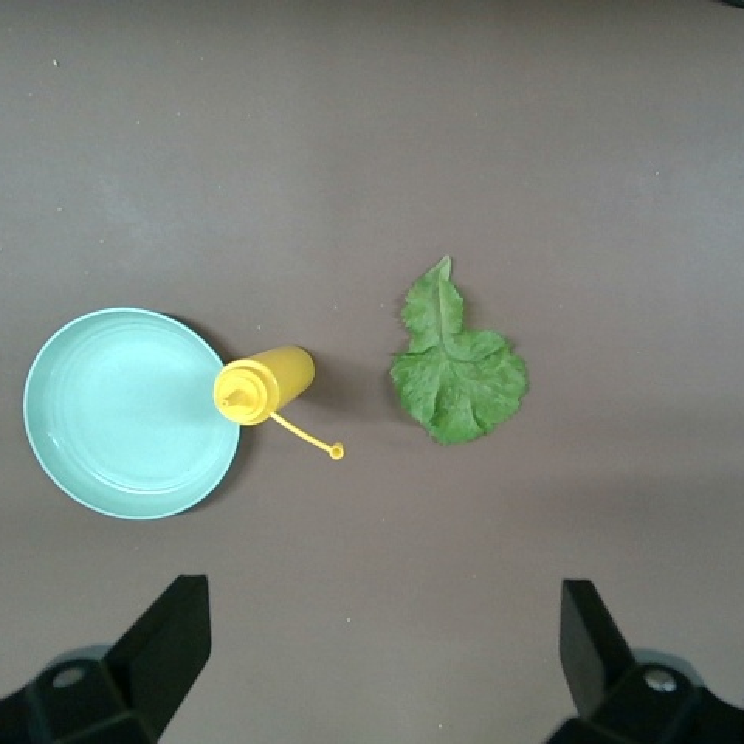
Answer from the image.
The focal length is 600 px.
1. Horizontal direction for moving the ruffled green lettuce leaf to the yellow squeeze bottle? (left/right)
left
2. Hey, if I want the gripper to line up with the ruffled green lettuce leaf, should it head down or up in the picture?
up
